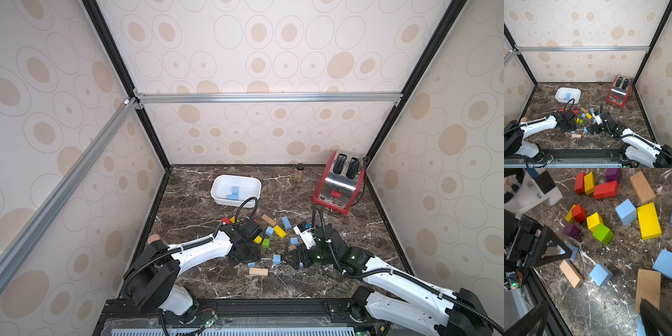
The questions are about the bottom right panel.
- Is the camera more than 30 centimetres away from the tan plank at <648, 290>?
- no
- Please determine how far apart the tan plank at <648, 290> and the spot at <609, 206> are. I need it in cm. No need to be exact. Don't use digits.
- nineteen centimetres
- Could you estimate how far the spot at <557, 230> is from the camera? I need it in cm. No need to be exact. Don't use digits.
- thirty-three centimetres
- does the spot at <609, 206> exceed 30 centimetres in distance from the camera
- no
